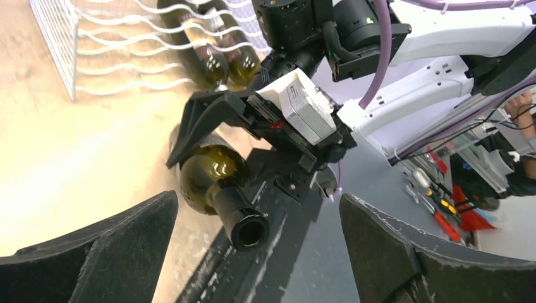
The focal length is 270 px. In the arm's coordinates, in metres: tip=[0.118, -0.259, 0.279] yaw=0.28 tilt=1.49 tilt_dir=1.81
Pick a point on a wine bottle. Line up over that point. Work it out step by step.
Wine bottle: pixel (213, 172)
Going straight down, the gripper lands at: (151, 285)
Offset right in the picture: about 0.003 m
Offset up in the picture: about 0.071 m
Picture right, in the arm's axes = (cos(yaw), sin(yaw)) = (cos(0.28), sin(0.28)) = (0.961, 0.276)
Picture up, in the arm's axes = (-sin(yaw), cos(yaw)) = (-0.276, 0.961)
Move = offset right * picture right + offset up * picture up = 0.003 * (0.961, 0.276) + 0.071 * (-0.276, 0.961) = (-0.017, 0.069) m
Goal = tip + move = (0.118, -0.259) + (-0.017, 0.069) = (0.101, -0.190) m
Length of the move = sqrt((-0.017)^2 + 0.069^2) = 0.071 m
Lined up before moving (within 0.02 m)? 0.071 >= 0.02, so no
